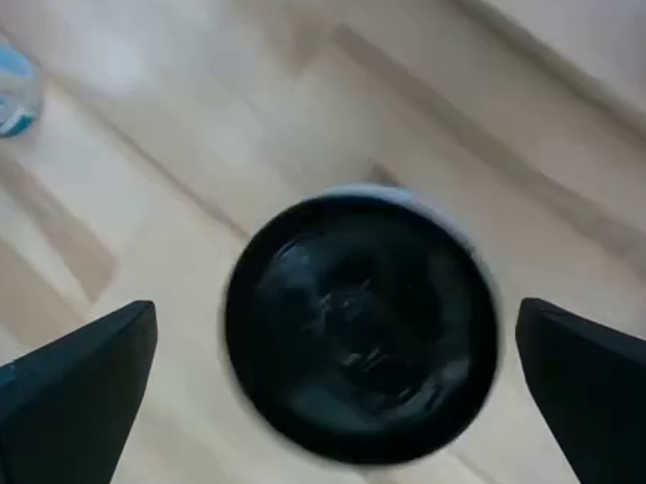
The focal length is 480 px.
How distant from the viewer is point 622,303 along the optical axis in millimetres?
228

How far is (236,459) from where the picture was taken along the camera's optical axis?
0.27 meters

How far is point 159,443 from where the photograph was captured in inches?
10.74

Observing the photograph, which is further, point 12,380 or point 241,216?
point 241,216

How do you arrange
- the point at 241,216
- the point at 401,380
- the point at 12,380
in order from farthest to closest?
1. the point at 241,216
2. the point at 401,380
3. the point at 12,380

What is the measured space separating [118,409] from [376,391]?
5.3 cm

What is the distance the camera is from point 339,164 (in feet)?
0.81

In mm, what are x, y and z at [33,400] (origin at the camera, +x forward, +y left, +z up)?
(61, 38, -21)

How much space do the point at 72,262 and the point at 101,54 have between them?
120 mm

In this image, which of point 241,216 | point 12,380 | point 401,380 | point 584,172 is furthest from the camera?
point 241,216

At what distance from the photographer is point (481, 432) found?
24.3cm

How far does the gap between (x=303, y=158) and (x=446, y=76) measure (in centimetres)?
7.9

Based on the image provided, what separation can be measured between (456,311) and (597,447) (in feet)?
0.11

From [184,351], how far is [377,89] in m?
0.17

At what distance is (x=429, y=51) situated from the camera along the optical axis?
0.773 feet

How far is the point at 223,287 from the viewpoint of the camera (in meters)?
0.26

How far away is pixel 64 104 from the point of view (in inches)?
10.77

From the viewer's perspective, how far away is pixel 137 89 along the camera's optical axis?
0.27 metres

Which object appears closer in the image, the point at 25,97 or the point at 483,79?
the point at 483,79

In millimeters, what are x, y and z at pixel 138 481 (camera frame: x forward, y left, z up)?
(276, 108, -141)

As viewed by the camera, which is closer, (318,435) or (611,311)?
(318,435)

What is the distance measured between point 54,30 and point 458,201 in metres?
0.24

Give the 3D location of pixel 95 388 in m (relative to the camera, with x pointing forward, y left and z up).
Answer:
(0.077, 0.037, -0.024)
